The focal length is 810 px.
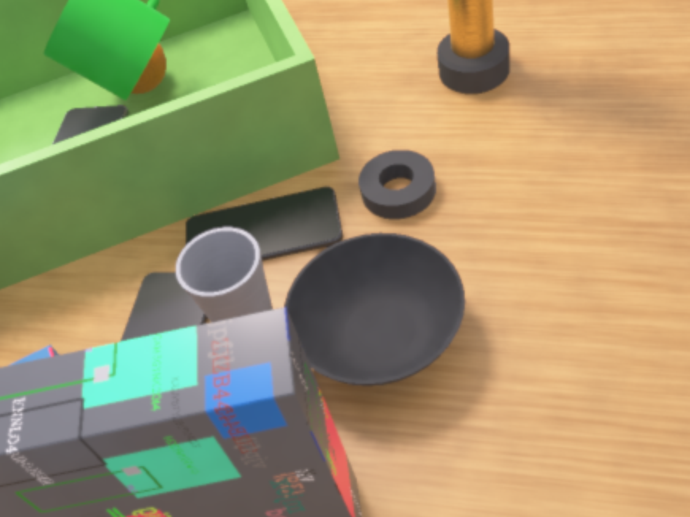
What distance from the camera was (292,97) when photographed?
71.1cm

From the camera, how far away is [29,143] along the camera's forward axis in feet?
2.87

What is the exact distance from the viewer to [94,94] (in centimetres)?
91.0

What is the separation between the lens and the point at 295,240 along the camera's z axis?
71.6 centimetres

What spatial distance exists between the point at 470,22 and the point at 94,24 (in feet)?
1.13

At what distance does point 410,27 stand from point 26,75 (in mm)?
435

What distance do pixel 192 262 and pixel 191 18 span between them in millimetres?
424

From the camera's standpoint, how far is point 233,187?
2.501ft

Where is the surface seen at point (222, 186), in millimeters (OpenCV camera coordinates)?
(-114, -67, 756)

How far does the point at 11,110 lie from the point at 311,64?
1.354 feet

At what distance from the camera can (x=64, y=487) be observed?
416 millimetres

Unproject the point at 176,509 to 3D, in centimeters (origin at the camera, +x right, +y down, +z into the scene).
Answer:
(-9.5, 14.2, 45.4)

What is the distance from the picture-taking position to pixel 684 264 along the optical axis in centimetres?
63.9

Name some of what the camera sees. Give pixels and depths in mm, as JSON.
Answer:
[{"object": "box", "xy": [103, 473], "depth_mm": 410}, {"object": "cup", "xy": [222, 270], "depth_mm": 656}, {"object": "bowl", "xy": [376, 308], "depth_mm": 660}]

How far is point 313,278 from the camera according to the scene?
2.153ft
